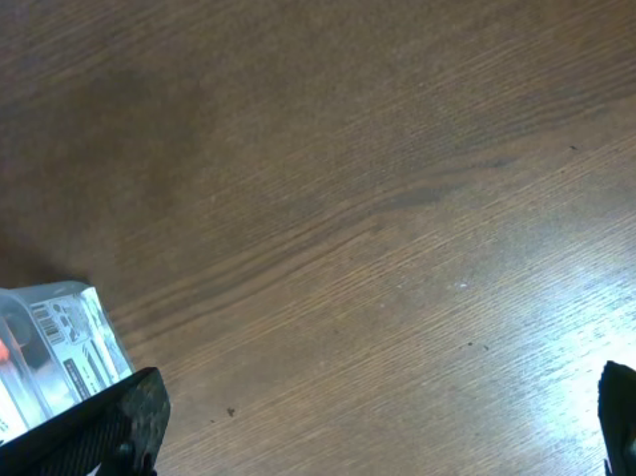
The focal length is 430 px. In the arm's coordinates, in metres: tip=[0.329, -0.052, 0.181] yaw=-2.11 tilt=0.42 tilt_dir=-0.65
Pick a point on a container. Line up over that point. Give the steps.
Container: at (60, 362)
Spot straight below the gripper: (353, 284)
Offset right in the picture: about -0.147 m
Offset up in the picture: about -0.031 m
Picture right, in the arm's axes = (cos(yaw), sin(yaw)) = (cos(-2.11), sin(-2.11)) = (-0.513, -0.858)
Picture up, in the arm's axes = (-sin(yaw), cos(yaw)) = (0.858, -0.513)
Move = offset right * picture right + offset up * picture up = -0.147 * (-0.513, -0.858) + (-0.031) * (0.858, -0.513) = (0.049, 0.142) m
Goal = tip + move = (0.329, -0.052) + (0.049, 0.142) = (0.378, 0.090) m
Length of the move = sqrt(0.049^2 + 0.142^2) = 0.150 m
Lined up before moving (within 0.02 m)? 0.150 >= 0.02, so no
